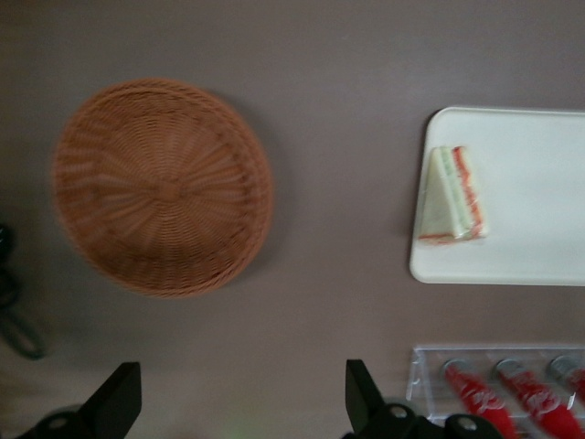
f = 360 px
> What is the distance between the camera and the basket seen at 162,187, in inches? Reply in plain English.
The image puts the basket seen at 162,187 at a depth of 20.4 inches.
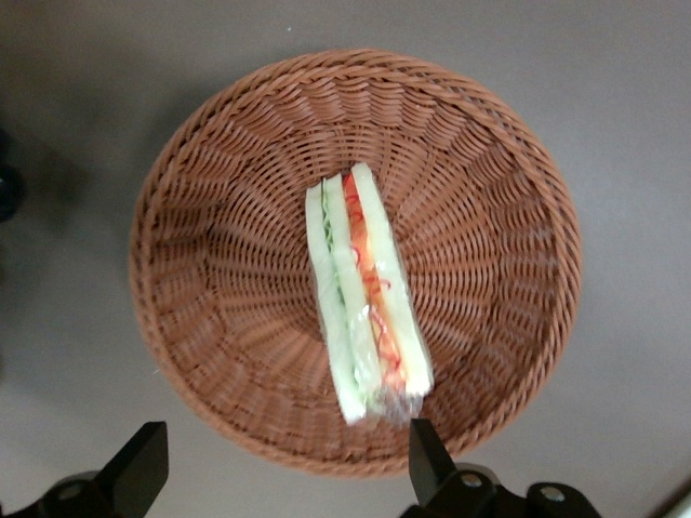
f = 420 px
> What is the distance between the camera and the basket seen at 216,162, in inches? Reply in plain English.
The image puts the basket seen at 216,162 at a depth of 10.8 inches.
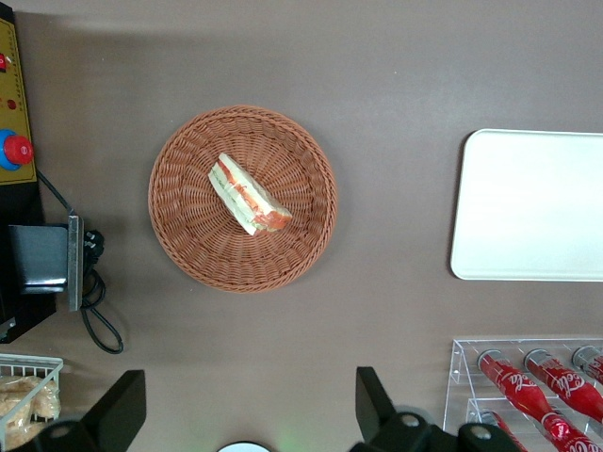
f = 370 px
> What is the distance between the camera and the spot at 211,148, in inches? Reply in plain English.
The image puts the spot at 211,148 at a depth of 23.3 inches.
